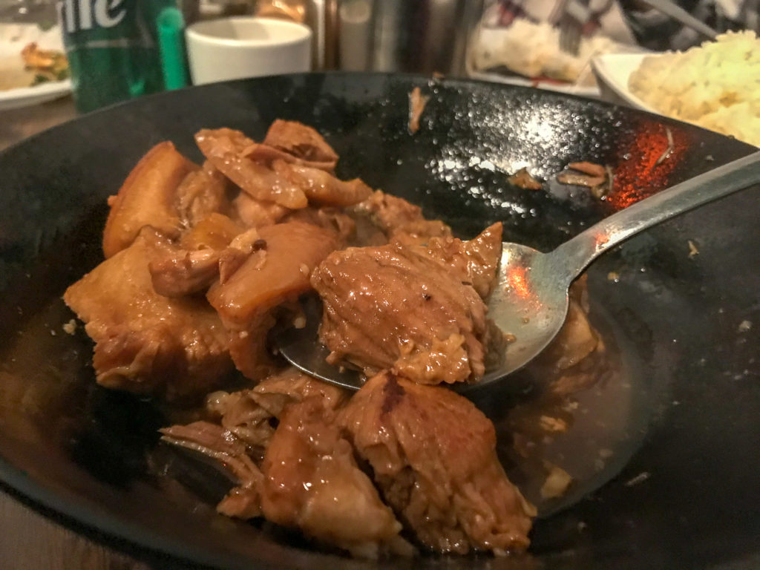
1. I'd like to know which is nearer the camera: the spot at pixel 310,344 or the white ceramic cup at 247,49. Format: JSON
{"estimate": "spot at pixel 310,344"}
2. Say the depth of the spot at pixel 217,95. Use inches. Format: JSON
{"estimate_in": 14.1}
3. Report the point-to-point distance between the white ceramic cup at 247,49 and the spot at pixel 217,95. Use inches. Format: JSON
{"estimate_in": 3.0}
